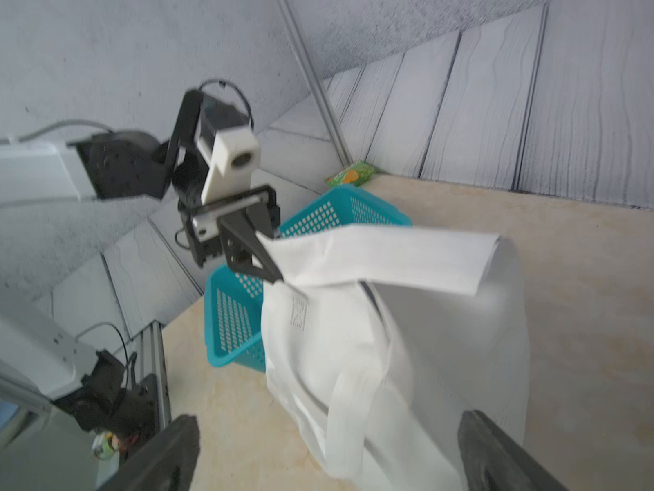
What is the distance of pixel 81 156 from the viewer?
0.272m

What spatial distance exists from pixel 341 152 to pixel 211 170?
654 millimetres

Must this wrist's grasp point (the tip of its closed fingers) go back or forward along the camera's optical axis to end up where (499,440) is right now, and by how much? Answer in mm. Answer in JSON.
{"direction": "back", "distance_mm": 19}

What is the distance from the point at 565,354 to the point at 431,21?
19.94 inches

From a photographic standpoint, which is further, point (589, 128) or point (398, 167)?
point (398, 167)

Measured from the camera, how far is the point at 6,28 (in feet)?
1.673

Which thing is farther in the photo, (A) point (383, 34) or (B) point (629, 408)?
(A) point (383, 34)

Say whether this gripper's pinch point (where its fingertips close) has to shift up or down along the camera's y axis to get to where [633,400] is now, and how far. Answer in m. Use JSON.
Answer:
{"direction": "down", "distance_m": 0.073}

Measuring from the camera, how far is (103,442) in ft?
1.534

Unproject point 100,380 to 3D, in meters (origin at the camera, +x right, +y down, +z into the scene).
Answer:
(-0.348, 0.193, 0.408)

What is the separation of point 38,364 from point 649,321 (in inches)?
28.18

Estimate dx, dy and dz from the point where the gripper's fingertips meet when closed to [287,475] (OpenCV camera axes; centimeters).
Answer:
(-4.9, 20.6, 22.8)

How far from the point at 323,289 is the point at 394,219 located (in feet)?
0.788

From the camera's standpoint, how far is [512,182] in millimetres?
493

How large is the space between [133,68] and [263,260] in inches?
25.15

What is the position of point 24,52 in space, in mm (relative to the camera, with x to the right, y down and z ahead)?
(-567, -337, 529)

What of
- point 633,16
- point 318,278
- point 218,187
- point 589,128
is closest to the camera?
point 318,278

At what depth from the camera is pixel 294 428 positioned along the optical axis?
0.357 meters

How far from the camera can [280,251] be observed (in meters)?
0.242

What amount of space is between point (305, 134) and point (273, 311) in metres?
0.689

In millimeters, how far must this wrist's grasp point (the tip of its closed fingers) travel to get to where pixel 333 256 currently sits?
117

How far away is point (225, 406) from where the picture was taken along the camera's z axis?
43.3cm

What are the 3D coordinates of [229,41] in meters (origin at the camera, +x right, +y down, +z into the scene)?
(-0.241, -0.465, 0.699)

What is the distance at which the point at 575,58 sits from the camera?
1.197ft

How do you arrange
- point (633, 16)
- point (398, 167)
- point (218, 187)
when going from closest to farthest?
point (218, 187) < point (633, 16) < point (398, 167)

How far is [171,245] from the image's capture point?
0.724 metres
